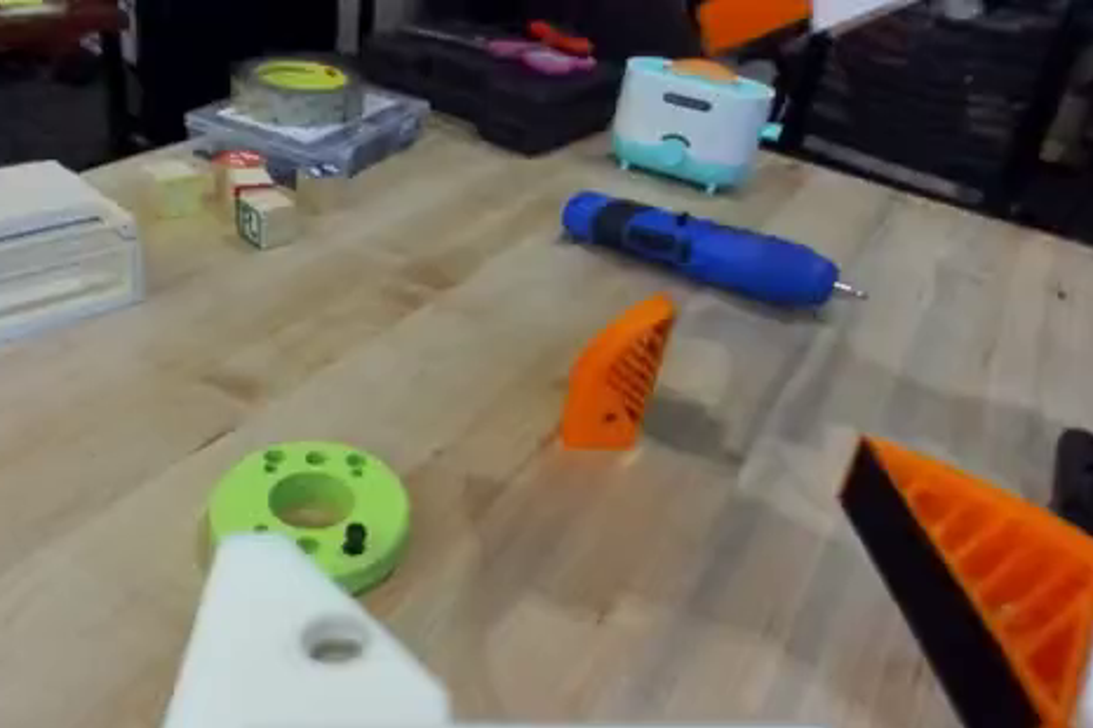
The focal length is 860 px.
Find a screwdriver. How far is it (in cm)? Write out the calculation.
Pixel: (746, 261)
Opposite edges: (565, 209), (865, 297)
Size in pixels = √((865 - 565)² + (297 - 209)²) = 313 px
True size ≈ 23.7 cm
Depth = focal length × true size / size in pixels = 860 × 23.7 / 313 = 65.1 cm
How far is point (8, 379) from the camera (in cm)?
45.6
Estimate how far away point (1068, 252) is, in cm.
78.8
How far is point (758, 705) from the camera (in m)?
0.343
